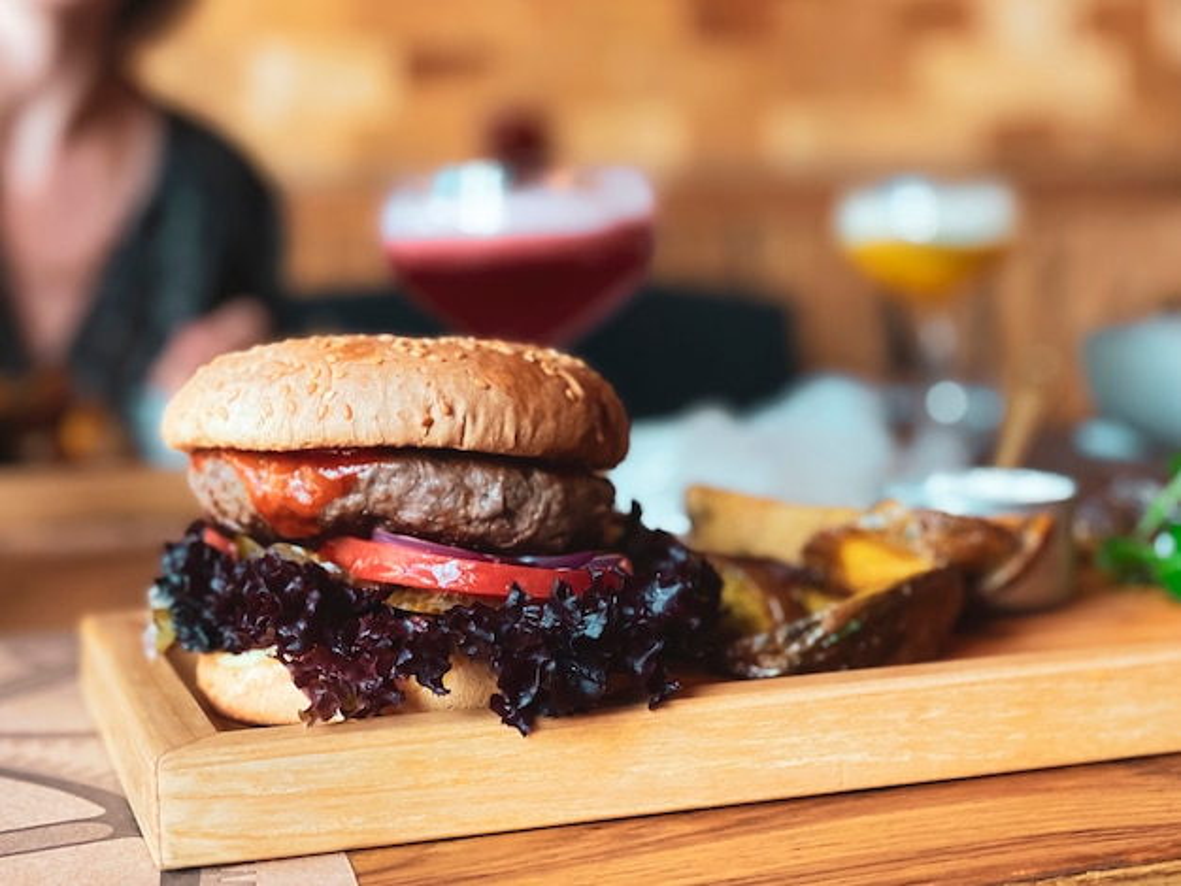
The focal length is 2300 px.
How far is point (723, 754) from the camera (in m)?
0.552
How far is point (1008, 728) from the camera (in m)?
0.572
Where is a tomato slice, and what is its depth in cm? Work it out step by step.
Pixel: (461, 570)
Opposite edges: (317, 551), (619, 585)
Size in pixels = √((619 − 317)² + (585 − 551)²) = 304 px
True size ≈ 7.4 cm
Depth = focal length × true size / size in pixels = 2300 × 7.4 / 304 = 56.0 cm
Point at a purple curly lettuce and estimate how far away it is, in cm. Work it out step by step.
Pixel: (421, 647)
Opposite edges: (172, 619), (715, 641)
Size in pixels = √((715 − 172)² + (641 − 619)²) = 543 px
True size ≈ 13.0 cm
Depth = focal length × true size / size in pixels = 2300 × 13.0 / 543 = 55.1 cm
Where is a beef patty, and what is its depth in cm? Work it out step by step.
Pixel: (438, 500)
Opposite edges: (193, 489), (612, 508)
Size in pixels = √((612 − 193)² + (508 − 489)²) = 419 px
True size ≈ 10.3 cm
Depth = focal length × true size / size in pixels = 2300 × 10.3 / 419 = 56.5 cm
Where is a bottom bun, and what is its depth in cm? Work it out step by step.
Pixel: (287, 702)
Opposite edges: (197, 683), (495, 690)
Size in pixels = √((495 − 197)² + (690 − 683)²) = 298 px
True size ≈ 7.3 cm
Depth = focal length × true size / size in pixels = 2300 × 7.3 / 298 = 56.3 cm
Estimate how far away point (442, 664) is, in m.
0.540
